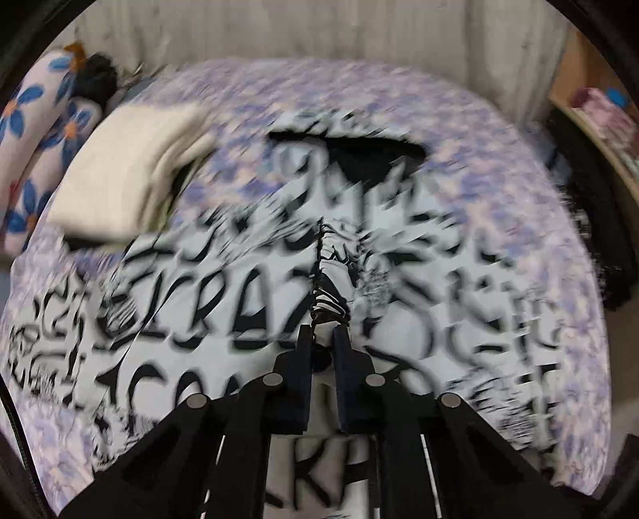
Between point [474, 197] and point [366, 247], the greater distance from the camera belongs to point [474, 197].
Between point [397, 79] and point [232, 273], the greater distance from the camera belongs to point [397, 79].
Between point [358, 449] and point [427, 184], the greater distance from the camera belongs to point [427, 184].
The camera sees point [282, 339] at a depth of 24.3 centimetres.
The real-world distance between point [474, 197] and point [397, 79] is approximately 58.8 centimetres.
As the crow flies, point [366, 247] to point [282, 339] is 14.9 centimetres.
